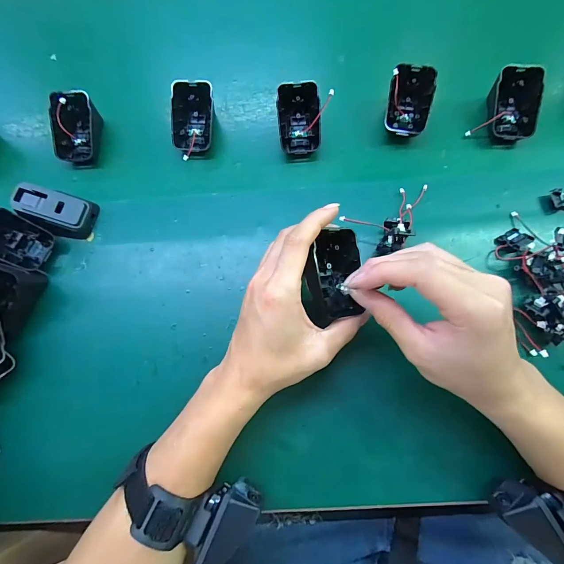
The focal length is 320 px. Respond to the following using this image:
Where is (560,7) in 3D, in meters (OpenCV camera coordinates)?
(0.642, -0.633, 0.742)

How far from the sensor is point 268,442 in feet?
0.891

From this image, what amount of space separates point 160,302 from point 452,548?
0.398m

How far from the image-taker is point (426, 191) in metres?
0.340

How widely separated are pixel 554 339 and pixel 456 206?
0.491 ft

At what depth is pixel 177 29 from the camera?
30.73 inches

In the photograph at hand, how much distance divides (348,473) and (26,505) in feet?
0.991

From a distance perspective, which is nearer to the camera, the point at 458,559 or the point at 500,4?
the point at 458,559

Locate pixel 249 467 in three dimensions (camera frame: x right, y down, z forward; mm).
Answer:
(-27, 152, 264)

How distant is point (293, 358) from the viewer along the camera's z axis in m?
0.228

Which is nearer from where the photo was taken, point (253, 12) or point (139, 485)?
point (139, 485)

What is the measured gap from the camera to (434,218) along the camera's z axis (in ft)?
1.093

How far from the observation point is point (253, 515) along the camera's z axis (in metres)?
0.237

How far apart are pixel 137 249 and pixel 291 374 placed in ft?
0.682

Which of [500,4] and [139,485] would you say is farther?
[500,4]

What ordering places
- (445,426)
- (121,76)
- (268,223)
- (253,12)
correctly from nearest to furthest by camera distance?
1. (445,426)
2. (268,223)
3. (121,76)
4. (253,12)

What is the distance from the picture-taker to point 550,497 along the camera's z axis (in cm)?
23.0

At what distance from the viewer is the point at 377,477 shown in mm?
281

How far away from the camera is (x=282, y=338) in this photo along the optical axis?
0.225 metres

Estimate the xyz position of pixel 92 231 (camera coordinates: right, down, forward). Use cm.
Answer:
(-19.8, -5.2, 33.5)

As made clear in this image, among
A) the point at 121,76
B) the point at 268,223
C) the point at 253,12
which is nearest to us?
the point at 268,223

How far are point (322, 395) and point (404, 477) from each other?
99 mm

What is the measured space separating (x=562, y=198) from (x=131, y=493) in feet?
1.495
